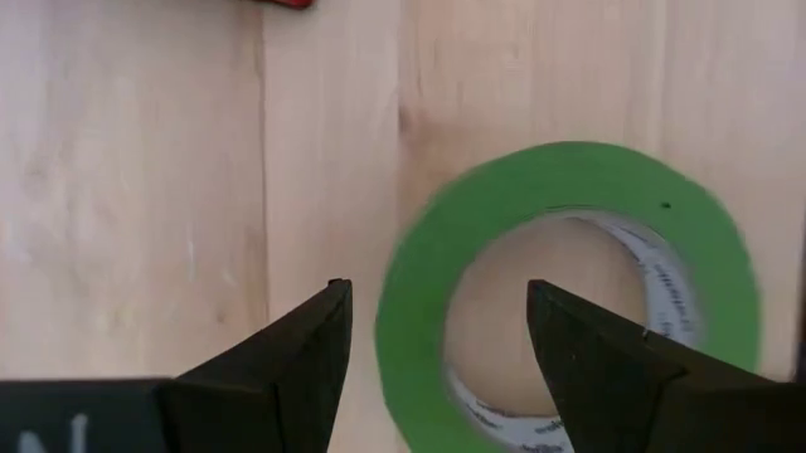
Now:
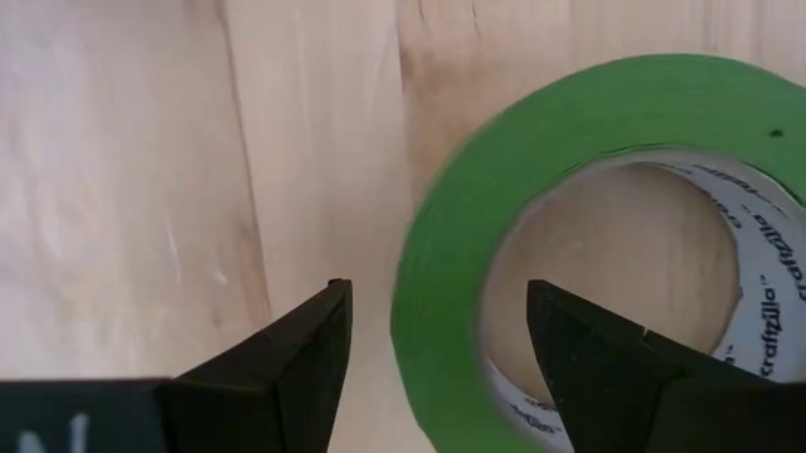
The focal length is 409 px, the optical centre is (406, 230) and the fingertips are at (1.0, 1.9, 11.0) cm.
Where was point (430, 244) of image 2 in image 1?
[412, 262]
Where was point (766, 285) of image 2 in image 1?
[663, 320]
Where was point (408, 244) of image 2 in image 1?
[396, 261]
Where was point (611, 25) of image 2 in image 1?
[561, 116]
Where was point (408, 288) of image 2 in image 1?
[390, 298]
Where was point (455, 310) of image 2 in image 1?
[429, 317]
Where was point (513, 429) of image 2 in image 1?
[467, 423]
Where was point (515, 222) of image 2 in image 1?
[480, 253]
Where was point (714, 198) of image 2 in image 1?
[630, 249]
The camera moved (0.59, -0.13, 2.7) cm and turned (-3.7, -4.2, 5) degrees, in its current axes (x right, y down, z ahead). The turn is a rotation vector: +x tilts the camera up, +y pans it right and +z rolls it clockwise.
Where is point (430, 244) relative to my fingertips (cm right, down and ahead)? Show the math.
Match in image 1: (412, 262)
Lens distortion: small
With the camera's turn undone = (412, 262) rotated by (3.7, 4.2, -5) degrees = (444, 234)
Disparity in x = 444 - 430 = 14 px
Pixels from centre = 444 - 406 = 38 px
Depth = (focal length * move right - pixels from centre * move ahead) / disparity = (409 * 0.59 - 38 * 2.7) / 14 = (241.31 - 102.6) / 14 = 138.71 / 14 = 9.9 cm
Right of the camera = (x - centre x) * depth / focal length = (430 - 406) * 9.9 / 409 = 0.6 cm
Down from the camera = (y - centre y) * depth / focal length = (244 - 230) * 9.9 / 409 = 0.3 cm
From the fingertips = (right, down, depth) - fingertips = (0.6, 0.3, 9.9) - (1.0, 1.9, 11.0) = (-0.4, -1.6, -1.1) cm
Would the fingertips close on that exact spot? no
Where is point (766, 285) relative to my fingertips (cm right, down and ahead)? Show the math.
Match in image 1: (663, 320)
Lens distortion: small
With the camera's turn undone = (663, 320) rotated by (3.7, 4.2, -5) degrees = (710, 272)
Disparity in x = 710 - 766 = -56 px
Pixels from centre = 710 - 406 = 304 px
Depth = (focal length * move right - pixels from centre * move ahead) / disparity = (409 * 0.59 - 304 * 2.7) / (-56) = (241.31 - 820.8) / (-56) = -579.49 / (-56) = 10.3 cm
Right of the camera = (x - centre x) * depth / focal length = (766 - 406) * 10.3 / 409 = 9.1 cm
Down from the camera = (y - centre y) * depth / focal length = (285 - 230) * 10.3 / 409 = 1.4 cm
From the fingertips = (right, down, depth) - fingertips = (9.1, 1.4, 10.3) - (1.0, 1.9, 11.0) = (8.1, -0.5, -0.7) cm
Would the fingertips close on that exact spot? no
